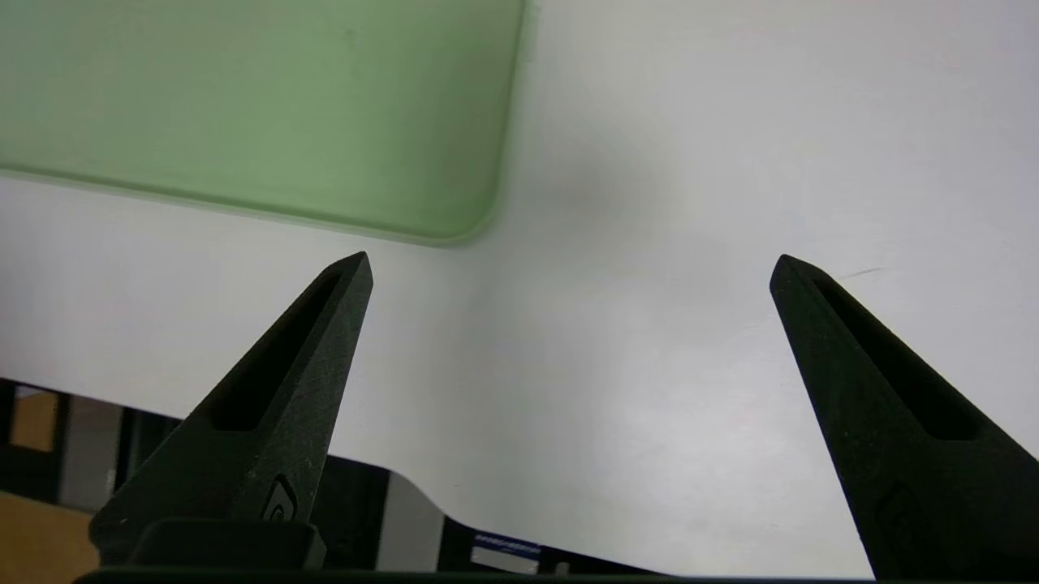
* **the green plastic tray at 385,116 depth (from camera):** 31.3 cm
